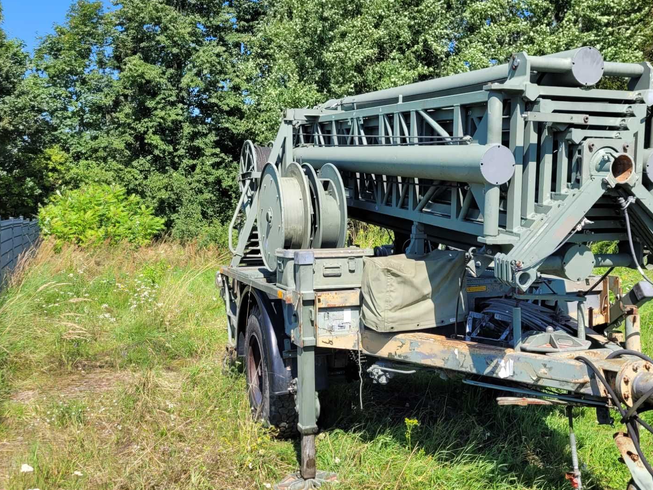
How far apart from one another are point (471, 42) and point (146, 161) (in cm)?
1150

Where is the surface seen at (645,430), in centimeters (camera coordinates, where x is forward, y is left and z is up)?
(569, -285, -166)

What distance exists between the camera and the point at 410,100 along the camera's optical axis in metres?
4.89

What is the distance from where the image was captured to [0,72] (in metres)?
22.1

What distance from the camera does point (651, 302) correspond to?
932 centimetres

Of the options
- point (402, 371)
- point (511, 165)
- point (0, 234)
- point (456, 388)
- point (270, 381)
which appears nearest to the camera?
point (511, 165)

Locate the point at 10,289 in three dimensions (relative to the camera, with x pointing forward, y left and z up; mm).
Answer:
(10872, 5075, -713)

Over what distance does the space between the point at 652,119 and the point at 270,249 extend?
3.28m

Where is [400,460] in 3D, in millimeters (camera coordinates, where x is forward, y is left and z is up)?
(5024, -576, -1657)

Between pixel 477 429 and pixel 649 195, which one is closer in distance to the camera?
pixel 649 195

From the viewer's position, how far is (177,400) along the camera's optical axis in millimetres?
6487

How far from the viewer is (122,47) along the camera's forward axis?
2244 cm

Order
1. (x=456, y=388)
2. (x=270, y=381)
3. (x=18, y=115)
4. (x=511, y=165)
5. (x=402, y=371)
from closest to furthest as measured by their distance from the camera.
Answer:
(x=511, y=165)
(x=402, y=371)
(x=270, y=381)
(x=456, y=388)
(x=18, y=115)

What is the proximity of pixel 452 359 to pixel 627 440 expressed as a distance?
1.12 m

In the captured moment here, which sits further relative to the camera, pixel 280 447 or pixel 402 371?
pixel 280 447

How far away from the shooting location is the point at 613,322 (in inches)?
180

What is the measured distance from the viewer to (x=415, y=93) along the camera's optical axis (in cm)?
468

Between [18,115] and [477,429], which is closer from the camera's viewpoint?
[477,429]

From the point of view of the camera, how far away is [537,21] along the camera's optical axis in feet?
52.2

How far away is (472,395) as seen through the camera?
620cm

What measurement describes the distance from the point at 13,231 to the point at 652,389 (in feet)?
39.1

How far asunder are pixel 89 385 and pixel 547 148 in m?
5.87

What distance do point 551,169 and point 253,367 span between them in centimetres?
374
